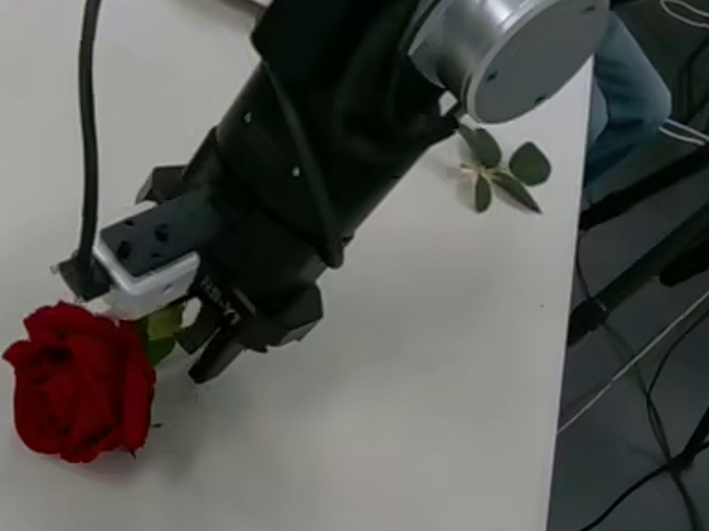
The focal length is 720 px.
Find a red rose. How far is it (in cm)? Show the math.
Position in the image: (72, 381)
Endpoints: (69, 305), (94, 456)
Apparent size = √((94 − 69)² + (456 − 305)²) = 153 px
True size ≈ 7.5 cm
Depth = focal length × true size / apparent size = 720 × 7.5 / 153 = 35.3 cm
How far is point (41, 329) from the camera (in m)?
0.35
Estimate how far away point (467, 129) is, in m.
0.72
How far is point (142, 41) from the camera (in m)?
0.63
